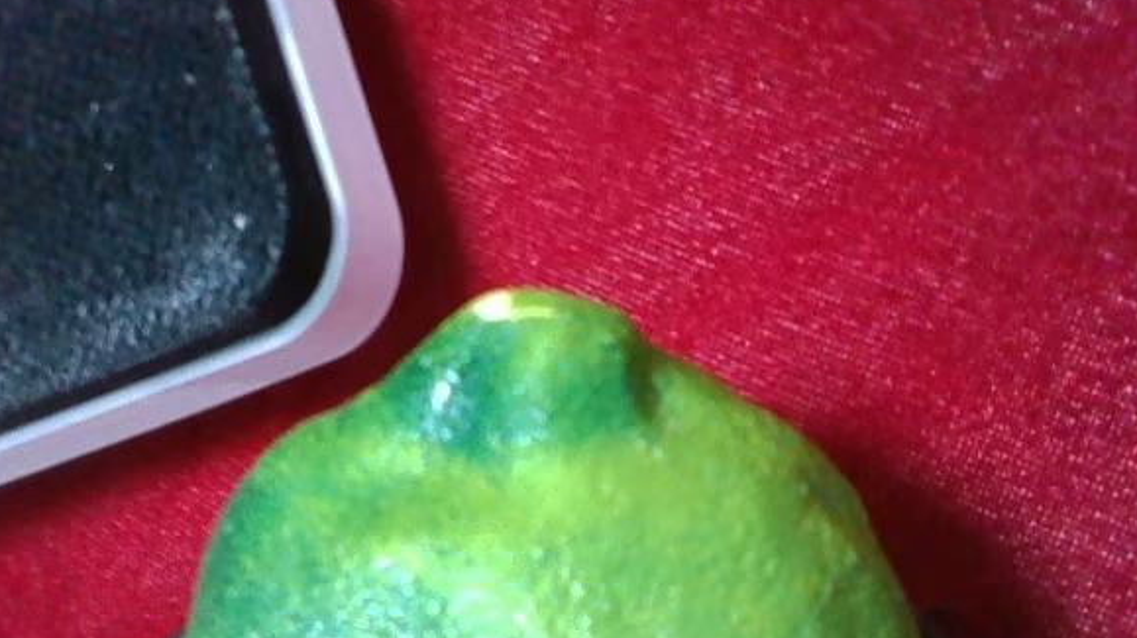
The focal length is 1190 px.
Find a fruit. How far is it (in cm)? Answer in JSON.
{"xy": [546, 629], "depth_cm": 7.7}
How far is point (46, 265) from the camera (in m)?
0.13
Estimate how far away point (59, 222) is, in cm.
13.0
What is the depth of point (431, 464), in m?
0.08
